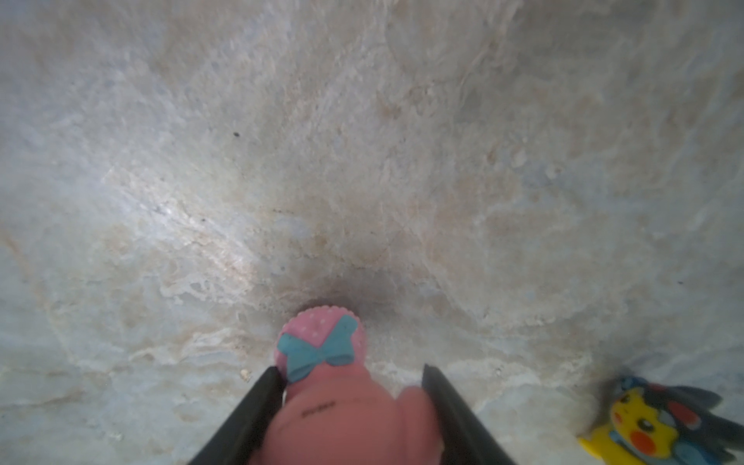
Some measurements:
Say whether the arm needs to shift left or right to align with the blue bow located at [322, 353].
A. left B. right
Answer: A
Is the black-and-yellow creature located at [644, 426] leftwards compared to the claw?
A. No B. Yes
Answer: A
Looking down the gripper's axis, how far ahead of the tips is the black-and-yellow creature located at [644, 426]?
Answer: 12 millimetres.
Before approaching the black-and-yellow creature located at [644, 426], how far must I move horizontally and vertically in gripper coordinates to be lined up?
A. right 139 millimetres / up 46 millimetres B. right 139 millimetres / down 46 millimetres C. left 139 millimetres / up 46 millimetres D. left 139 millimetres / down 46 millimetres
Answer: B
